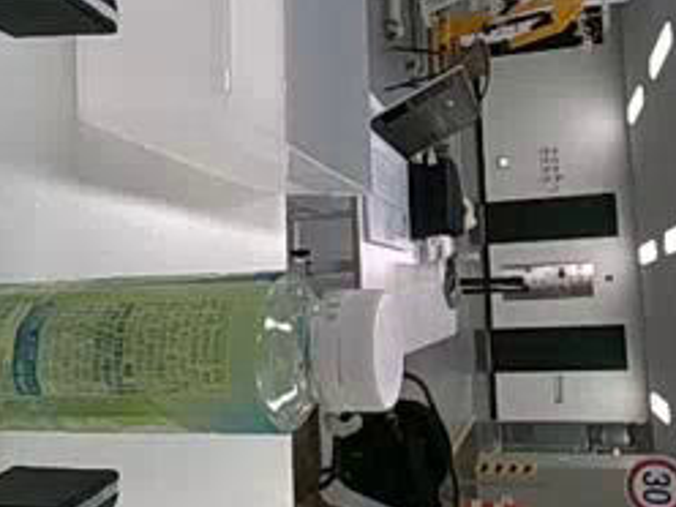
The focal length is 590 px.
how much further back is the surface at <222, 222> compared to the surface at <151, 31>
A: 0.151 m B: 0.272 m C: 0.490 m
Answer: A
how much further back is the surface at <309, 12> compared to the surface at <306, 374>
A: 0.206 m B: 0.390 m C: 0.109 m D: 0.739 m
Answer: B
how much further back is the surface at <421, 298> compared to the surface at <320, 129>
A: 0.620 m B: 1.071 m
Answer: B
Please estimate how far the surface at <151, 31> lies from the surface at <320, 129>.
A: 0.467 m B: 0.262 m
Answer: B
